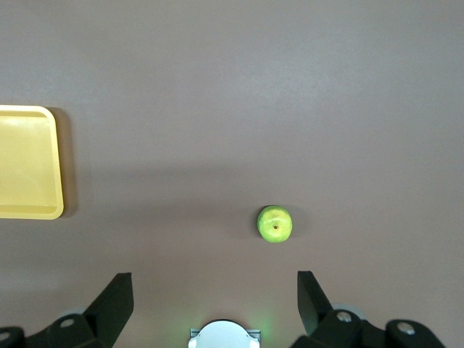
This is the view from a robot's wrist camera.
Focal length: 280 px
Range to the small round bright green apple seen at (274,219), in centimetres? about 60.5 cm
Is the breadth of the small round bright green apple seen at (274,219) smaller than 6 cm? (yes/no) no
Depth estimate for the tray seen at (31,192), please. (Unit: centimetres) about 67.8 cm
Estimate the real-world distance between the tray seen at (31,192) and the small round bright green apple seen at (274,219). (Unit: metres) about 0.588 m
